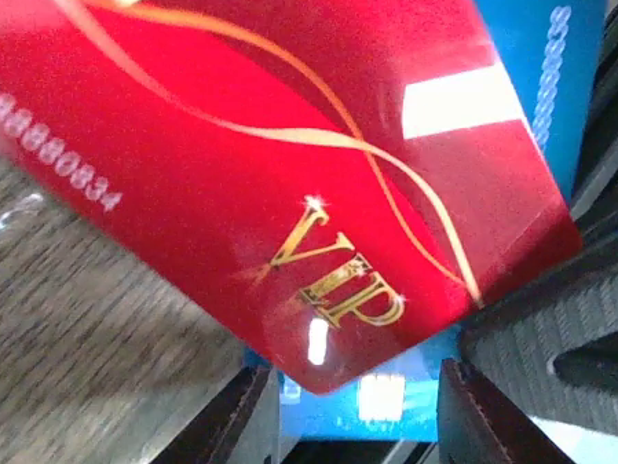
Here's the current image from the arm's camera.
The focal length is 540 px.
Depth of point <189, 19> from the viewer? 6.0 cm
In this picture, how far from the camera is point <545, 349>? 8.3 cm
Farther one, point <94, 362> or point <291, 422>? point <291, 422>
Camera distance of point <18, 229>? 7.1 cm
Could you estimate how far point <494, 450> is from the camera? 6.4 cm
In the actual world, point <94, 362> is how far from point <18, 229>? 2.4 cm
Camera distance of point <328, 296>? 8.3 cm
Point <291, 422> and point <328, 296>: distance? 3.5 cm
